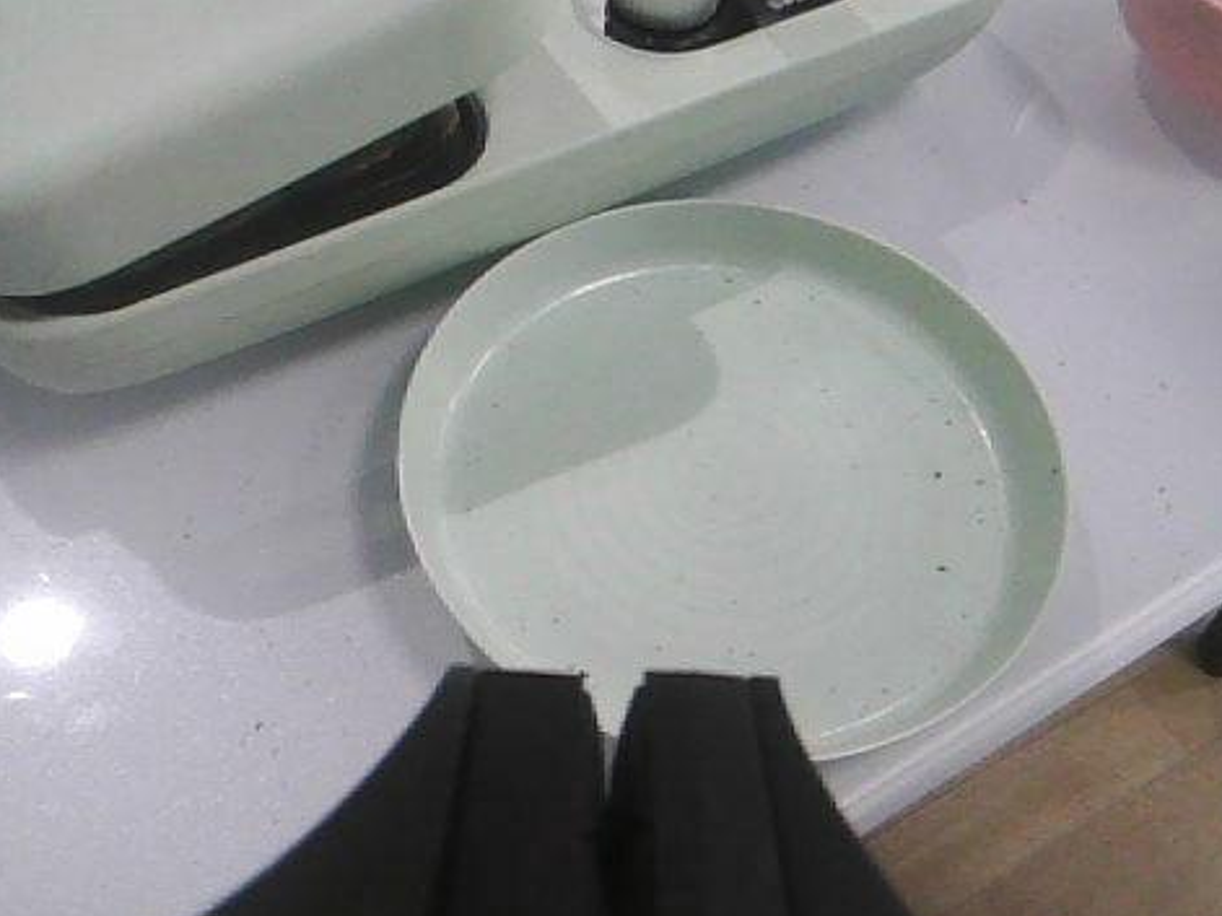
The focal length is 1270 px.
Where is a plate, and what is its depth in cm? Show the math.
Location: (725, 439)
Edge pixels: (400, 433), (1064, 516)
Size in the image = sqrt((1064 - 400)^2 + (516 - 433)^2) = 669 px
Real size ≈ 18.4 cm
Distance from the camera = focal length * real size / size in the image = 1270 * 18.4 / 669 = 34.9 cm
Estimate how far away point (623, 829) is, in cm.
9.7
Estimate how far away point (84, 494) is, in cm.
35.4
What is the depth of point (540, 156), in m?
0.36
